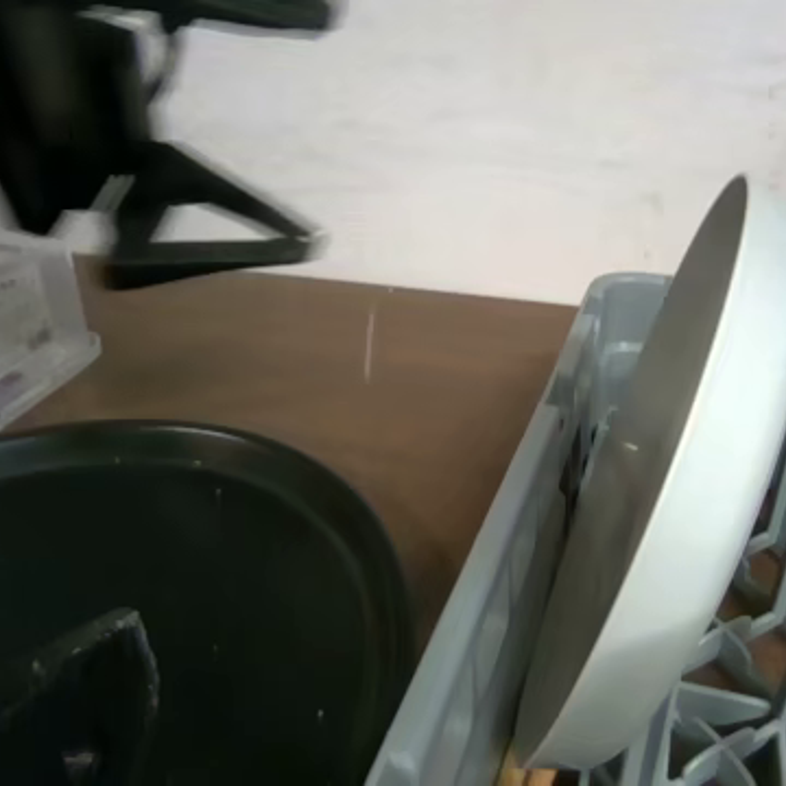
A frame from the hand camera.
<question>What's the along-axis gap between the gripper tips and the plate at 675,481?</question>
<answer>Around 5.0 cm</answer>
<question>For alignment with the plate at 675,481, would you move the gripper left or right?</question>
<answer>Right</answer>
